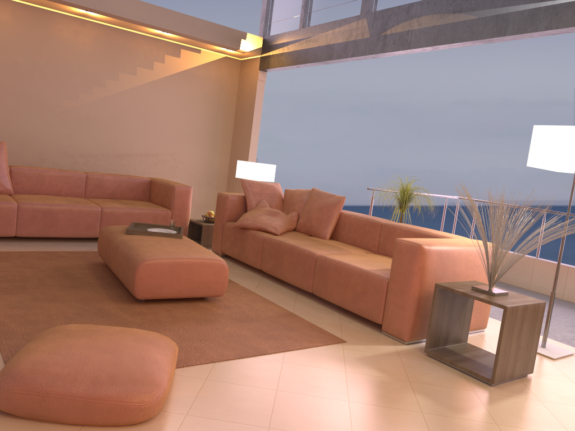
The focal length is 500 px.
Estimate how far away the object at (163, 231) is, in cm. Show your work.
Endpoints: (147, 229), (176, 232)
Actual span ≈ 24.3 cm
Span in the image = √((176 − 147)² + (232 − 229)²) = 29 px
Distance = focal length × actual span ÷ span in the image = 500 × 24.3 ÷ 29 = 419.0 cm
